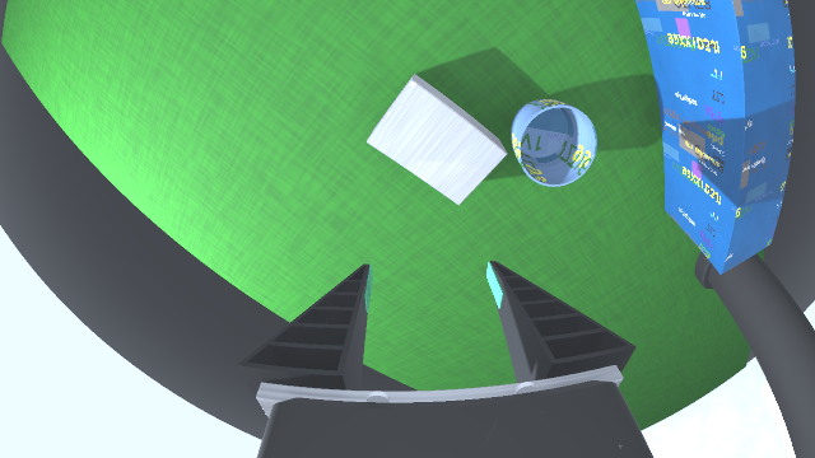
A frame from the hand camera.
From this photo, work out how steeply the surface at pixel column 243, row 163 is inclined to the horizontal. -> 0 deg
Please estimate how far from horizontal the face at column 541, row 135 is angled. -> 0 deg
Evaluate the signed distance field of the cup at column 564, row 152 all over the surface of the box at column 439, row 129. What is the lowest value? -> 5 millimetres
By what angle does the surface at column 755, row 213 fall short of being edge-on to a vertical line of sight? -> 90 deg
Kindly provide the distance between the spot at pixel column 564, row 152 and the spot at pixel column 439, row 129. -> 94 millimetres
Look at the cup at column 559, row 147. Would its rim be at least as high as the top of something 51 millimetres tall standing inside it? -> No
